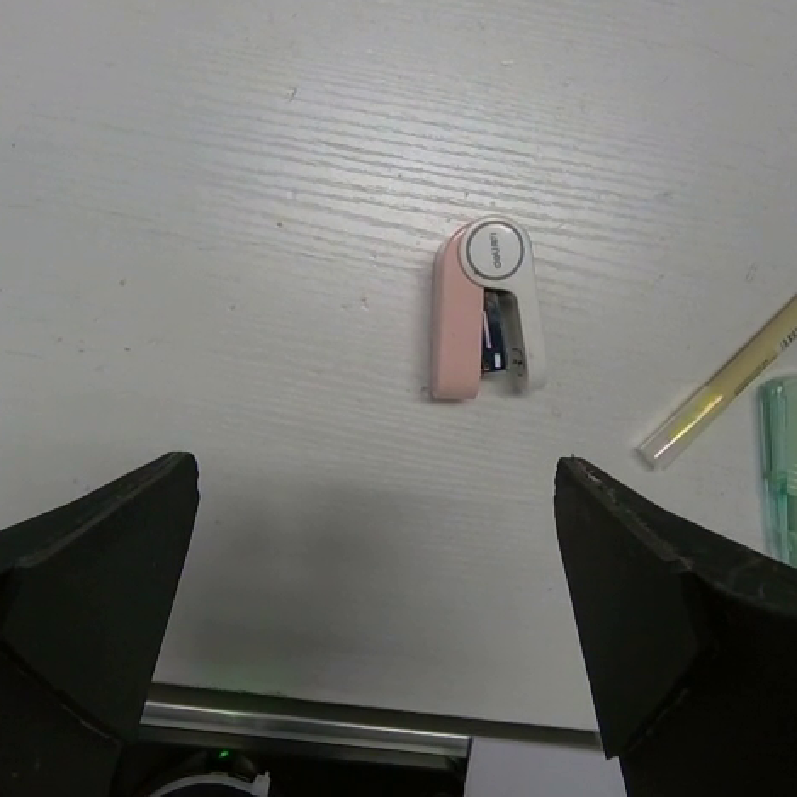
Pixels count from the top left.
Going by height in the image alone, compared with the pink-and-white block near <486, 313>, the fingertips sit lower.
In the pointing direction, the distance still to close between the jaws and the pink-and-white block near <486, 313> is 96 millimeters.
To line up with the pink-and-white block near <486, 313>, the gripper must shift right.
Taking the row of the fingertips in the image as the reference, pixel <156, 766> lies below it.
